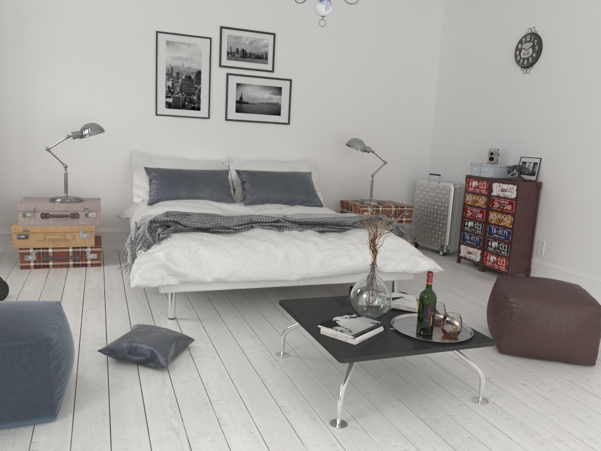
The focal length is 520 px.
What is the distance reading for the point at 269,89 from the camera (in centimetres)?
559

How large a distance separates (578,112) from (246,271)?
3209 mm

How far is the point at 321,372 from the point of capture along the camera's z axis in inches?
108

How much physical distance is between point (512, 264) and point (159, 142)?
364 centimetres

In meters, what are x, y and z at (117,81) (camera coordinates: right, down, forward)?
(-1.77, -1.40, 5.05)

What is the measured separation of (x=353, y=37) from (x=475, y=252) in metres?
2.72

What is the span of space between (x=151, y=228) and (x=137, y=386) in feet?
4.37

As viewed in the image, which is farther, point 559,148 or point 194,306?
point 559,148

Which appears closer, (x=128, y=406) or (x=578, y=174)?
(x=128, y=406)

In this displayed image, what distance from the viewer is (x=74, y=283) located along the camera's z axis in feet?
13.4

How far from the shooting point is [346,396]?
2497 millimetres

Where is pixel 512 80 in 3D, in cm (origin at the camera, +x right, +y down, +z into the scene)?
(211, -144, 517)

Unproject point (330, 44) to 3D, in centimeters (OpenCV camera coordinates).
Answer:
(33, -200, 576)

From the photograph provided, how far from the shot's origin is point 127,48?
503cm

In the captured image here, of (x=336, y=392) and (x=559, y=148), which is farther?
(x=559, y=148)

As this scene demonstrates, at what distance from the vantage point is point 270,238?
3.58m

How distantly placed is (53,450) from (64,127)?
373 cm

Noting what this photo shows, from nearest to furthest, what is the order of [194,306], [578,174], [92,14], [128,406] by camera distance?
[128,406] → [194,306] → [578,174] → [92,14]

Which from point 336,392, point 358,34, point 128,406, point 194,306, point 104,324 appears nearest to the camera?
point 128,406

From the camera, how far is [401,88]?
617 centimetres

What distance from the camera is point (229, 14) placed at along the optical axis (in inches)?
209

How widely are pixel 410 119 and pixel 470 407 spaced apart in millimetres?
4414

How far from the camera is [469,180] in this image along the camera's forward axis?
536 centimetres
